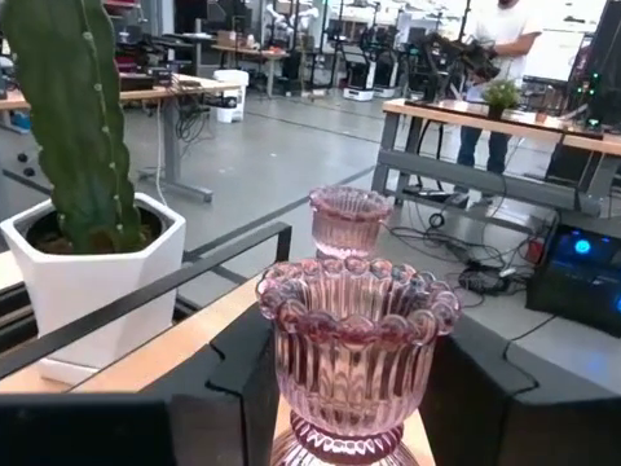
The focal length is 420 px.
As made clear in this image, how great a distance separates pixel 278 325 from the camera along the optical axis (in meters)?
0.081

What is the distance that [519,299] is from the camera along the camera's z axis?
222.8 cm

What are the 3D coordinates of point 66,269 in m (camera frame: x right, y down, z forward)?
(-0.183, 0.028, 0.307)

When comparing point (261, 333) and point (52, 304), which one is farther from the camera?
point (52, 304)

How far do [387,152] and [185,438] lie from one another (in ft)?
8.811

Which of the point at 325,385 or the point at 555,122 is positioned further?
the point at 555,122

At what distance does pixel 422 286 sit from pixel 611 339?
2.426m

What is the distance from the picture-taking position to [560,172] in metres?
2.625

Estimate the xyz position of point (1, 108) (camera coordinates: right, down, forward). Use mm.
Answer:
(-1287, -521, 1698)

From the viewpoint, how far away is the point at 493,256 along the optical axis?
2542 millimetres

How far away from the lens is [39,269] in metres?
0.305

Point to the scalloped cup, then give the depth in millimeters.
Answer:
(357,304), 96 millimeters

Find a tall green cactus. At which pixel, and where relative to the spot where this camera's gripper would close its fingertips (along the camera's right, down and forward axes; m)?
[73,123], offset (-0.177, -0.097, 0.181)

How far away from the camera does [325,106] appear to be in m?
5.992

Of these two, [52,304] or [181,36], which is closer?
[52,304]

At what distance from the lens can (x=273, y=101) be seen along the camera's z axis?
6030 millimetres

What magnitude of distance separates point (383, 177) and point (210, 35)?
12.934 feet

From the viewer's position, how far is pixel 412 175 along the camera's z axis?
2.904 metres

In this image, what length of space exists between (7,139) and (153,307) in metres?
3.696

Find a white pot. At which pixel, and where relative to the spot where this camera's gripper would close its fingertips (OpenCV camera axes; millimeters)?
[91,280], offset (-177, 17, 206)
